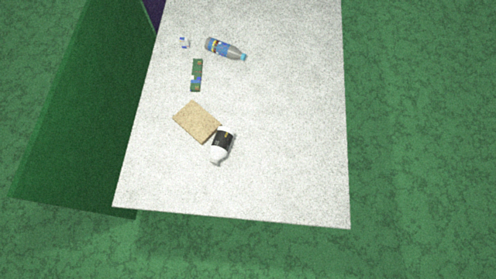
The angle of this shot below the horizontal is 69 degrees.
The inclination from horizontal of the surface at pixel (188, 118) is 0 degrees.
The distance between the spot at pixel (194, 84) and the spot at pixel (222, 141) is 294 millimetres.
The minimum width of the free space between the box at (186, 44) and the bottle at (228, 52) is 73 millimetres.
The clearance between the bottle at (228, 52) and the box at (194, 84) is 49 millimetres.
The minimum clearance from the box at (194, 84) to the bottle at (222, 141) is 192 millimetres.
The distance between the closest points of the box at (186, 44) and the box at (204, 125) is 267 millimetres.
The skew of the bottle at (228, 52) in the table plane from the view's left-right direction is 25 degrees.
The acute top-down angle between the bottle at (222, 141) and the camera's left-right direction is 72 degrees.
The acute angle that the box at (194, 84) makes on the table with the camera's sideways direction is 89 degrees.
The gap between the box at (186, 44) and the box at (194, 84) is 71 millimetres.
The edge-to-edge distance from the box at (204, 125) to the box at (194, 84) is 45 millimetres.
